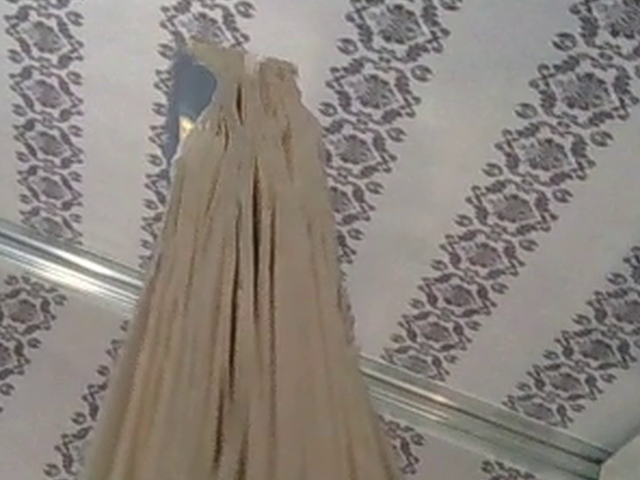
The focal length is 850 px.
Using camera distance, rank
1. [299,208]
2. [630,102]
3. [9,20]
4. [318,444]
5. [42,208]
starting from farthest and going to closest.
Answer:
[42,208]
[9,20]
[630,102]
[299,208]
[318,444]

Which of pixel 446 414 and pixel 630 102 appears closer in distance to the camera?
pixel 630 102

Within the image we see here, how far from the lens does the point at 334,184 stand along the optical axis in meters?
0.736

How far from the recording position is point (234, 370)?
0.265ft

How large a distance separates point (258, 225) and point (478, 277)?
26.94 inches

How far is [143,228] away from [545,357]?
1.326 feet

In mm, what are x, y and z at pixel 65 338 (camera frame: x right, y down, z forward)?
(-261, 100, 851)

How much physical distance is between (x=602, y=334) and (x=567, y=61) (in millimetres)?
274

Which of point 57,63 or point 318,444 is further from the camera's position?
point 57,63

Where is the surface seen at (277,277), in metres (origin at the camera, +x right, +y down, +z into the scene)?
(-0.005, 0.004, 0.090)

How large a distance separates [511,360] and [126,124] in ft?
1.381

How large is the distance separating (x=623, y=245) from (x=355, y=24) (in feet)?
0.887

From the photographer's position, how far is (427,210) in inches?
28.63

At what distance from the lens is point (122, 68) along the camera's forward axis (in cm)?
70.6

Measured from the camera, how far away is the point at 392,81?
2.123 ft

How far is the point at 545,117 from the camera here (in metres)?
0.631

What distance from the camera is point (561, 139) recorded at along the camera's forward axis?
2.101ft

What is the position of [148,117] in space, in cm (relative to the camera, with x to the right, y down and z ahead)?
(-14.8, -10.4, 73.5)

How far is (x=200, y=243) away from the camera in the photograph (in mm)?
93

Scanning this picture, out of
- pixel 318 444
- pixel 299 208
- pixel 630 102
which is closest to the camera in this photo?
pixel 318 444

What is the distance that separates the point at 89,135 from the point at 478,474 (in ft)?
1.682

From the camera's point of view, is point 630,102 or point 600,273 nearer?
point 630,102

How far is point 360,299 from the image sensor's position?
834mm
